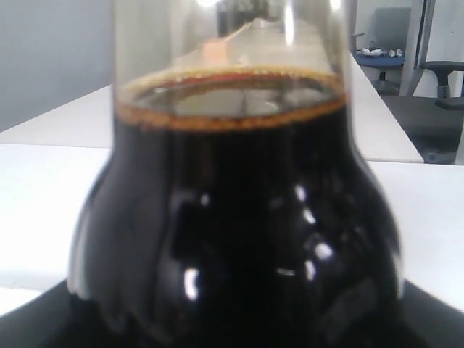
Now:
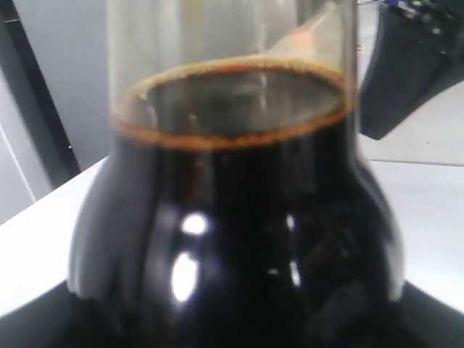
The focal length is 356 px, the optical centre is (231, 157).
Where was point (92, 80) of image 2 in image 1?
out of view
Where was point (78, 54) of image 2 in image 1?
out of view
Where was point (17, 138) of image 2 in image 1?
out of view
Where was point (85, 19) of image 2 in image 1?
out of view
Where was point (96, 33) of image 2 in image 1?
out of view
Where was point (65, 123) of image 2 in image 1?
out of view
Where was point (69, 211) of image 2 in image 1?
out of view
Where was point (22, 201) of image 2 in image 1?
out of view
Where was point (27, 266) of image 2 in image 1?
out of view
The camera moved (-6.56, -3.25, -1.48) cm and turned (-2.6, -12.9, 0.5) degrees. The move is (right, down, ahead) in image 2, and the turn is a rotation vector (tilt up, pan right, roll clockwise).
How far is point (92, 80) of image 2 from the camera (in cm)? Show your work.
Match in image 1: out of view, so can't triangulate
Depth by eye ≈ 104.9 cm
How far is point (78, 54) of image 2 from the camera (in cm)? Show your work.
Match in image 1: out of view, so can't triangulate
Depth by eye ≈ 100.3 cm
